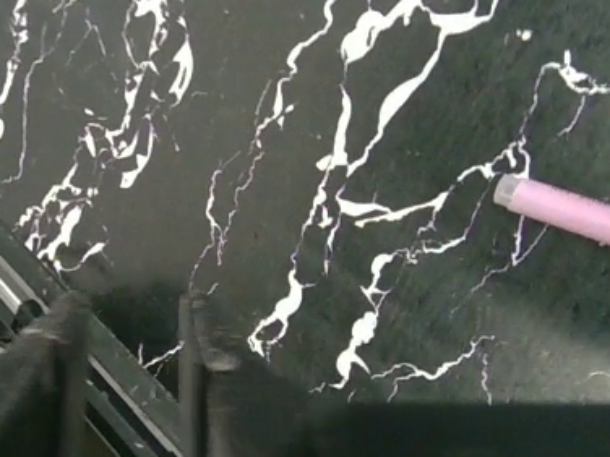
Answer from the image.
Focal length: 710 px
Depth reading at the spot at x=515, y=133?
Approximately 24.7 centimetres
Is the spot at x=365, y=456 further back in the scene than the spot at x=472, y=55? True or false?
False
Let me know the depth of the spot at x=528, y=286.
Approximately 24.8 centimetres
